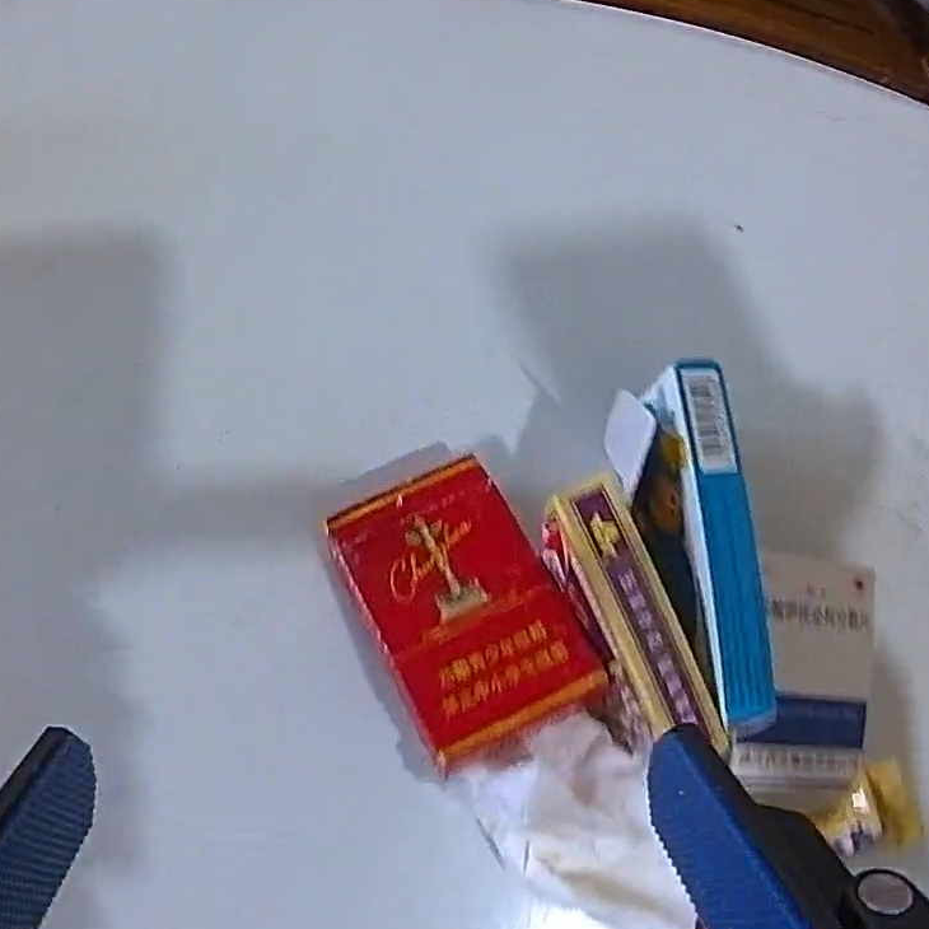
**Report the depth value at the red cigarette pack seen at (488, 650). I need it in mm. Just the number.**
220

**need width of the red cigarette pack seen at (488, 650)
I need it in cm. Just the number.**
5

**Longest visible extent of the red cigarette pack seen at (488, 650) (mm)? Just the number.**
84

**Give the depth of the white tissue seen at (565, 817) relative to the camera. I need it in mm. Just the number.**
214

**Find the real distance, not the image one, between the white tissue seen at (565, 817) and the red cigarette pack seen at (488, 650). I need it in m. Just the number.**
0.06

